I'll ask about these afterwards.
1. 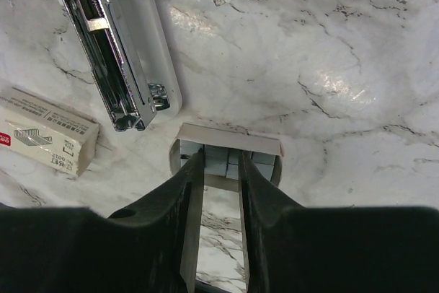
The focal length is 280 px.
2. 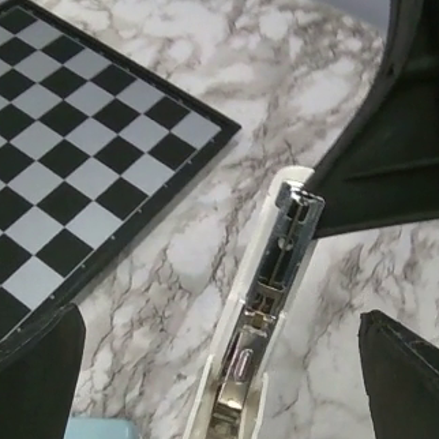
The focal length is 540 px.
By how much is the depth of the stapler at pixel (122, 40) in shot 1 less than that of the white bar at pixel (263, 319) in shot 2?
12.2 centimetres

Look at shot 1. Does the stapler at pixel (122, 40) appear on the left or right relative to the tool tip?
left

